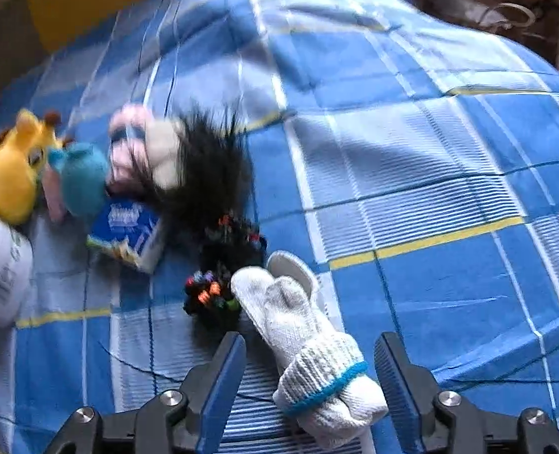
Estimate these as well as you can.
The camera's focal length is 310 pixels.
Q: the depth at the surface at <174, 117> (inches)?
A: Around 12.8 inches.
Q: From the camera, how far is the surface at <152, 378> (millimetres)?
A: 190 millimetres.
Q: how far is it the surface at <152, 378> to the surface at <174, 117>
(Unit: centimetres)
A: Around 27.1 centimetres.
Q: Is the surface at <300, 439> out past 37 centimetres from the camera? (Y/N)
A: N.
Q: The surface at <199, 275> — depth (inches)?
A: Looks like 7.8 inches.
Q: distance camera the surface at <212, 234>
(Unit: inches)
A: 8.2 inches, roughly.
